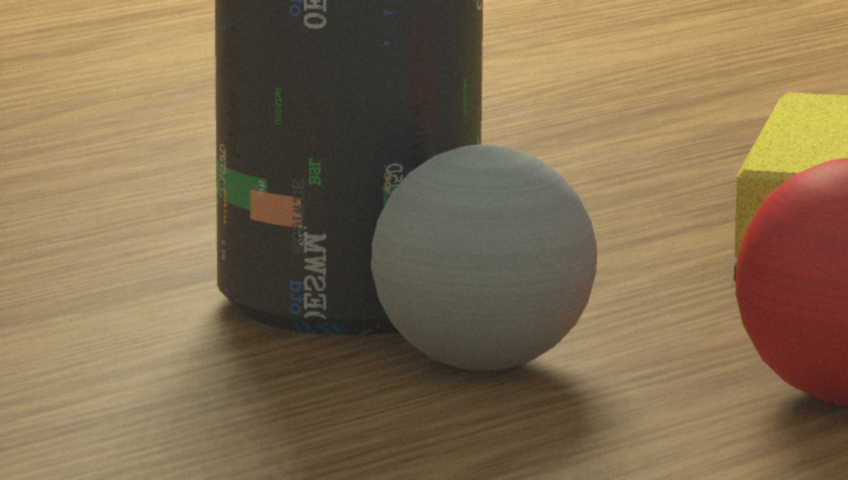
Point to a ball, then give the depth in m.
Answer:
[484, 257], 0.848 m

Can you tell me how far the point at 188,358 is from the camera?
0.889 m

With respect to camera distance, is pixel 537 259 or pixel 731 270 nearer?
pixel 537 259

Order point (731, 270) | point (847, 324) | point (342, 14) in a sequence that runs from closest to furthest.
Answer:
point (847, 324) → point (342, 14) → point (731, 270)

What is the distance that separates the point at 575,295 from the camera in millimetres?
862

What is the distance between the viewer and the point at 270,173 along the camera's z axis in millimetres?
899

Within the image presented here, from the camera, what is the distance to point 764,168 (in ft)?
3.127

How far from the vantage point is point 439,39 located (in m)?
0.893

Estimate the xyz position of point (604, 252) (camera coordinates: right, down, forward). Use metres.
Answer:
(0.051, 0.004, 0.992)

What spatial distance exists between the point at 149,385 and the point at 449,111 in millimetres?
108

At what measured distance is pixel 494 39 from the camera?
1281 mm

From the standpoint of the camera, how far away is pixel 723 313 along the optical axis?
3.059 ft

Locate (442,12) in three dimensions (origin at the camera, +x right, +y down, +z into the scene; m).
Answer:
(0.005, -0.058, 0.892)

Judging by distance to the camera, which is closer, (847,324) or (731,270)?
(847,324)

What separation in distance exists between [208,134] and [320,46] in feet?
0.818

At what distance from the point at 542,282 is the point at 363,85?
7.5 cm

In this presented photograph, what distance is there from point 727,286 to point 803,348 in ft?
0.420

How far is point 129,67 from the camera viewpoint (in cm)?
122.9
